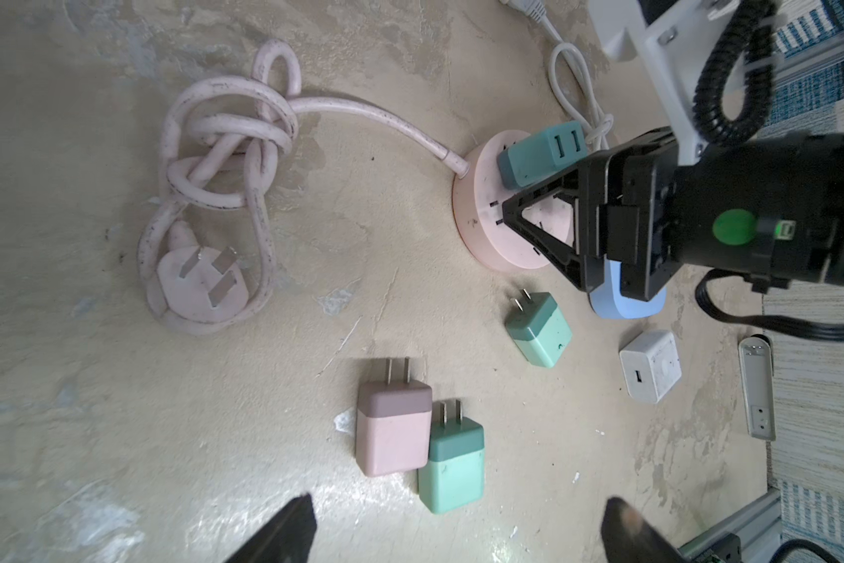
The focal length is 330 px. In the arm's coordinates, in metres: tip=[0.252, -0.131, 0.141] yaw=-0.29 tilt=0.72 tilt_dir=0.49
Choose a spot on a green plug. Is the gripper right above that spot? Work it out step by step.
Green plug: at (539, 328)
Spot straight below the gripper: (340, 382)
Error right in the picture ≈ 0.143 m
Error up in the picture ≈ 0.025 m
Picture right, in the arm's axes = (cos(yaw), sin(yaw)) = (cos(-0.29), sin(-0.29)) = (0.958, -0.286)
Picture up, in the arm's axes = (-sin(yaw), cos(yaw)) = (0.286, 0.958)
Move = error right * picture right + error up * picture up = 0.143 * (0.958, -0.286) + 0.025 * (0.286, 0.958) = (0.144, -0.017) m
Goal = tip + move = (0.252, -0.131) + (0.144, -0.017) = (0.396, -0.148) m
Length of the move = sqrt(0.144^2 + (-0.017)^2) = 0.145 m
Lined up (within 0.02 m)? 0.145 >= 0.02, so no
